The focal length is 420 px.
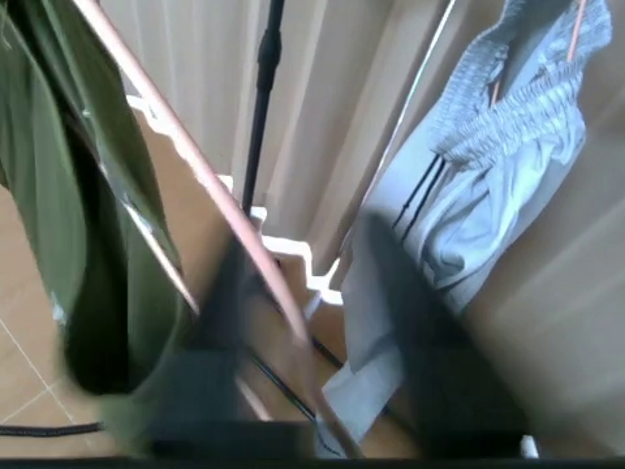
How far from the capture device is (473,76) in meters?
0.465

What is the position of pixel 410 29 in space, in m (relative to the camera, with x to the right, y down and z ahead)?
(0.154, -0.323, 0.683)

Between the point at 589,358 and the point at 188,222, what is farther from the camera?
the point at 188,222

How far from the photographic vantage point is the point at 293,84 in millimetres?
839

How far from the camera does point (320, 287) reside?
125.2 centimetres

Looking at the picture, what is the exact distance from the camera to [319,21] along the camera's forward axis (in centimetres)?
71.9

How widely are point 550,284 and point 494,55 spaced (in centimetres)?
49.1

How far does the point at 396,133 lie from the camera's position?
0.816 m

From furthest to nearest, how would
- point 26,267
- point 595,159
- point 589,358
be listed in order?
point 26,267
point 589,358
point 595,159

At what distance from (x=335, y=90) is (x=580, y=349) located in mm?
671

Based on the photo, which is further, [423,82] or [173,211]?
[173,211]

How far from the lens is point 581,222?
2.242ft

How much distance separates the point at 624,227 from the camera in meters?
0.649

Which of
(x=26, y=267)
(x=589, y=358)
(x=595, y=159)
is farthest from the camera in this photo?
(x=26, y=267)

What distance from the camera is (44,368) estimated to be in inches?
39.73

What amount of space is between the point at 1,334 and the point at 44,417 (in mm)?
255

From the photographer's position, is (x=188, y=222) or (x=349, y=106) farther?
(x=188, y=222)

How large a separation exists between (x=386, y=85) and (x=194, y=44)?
0.488 m

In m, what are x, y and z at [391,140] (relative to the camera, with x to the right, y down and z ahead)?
(0.150, -0.182, 0.833)

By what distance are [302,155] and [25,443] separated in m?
0.914

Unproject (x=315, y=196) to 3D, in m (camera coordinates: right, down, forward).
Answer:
(0.007, -0.098, 1.092)

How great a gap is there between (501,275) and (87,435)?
975 millimetres

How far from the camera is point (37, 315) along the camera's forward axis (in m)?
1.071
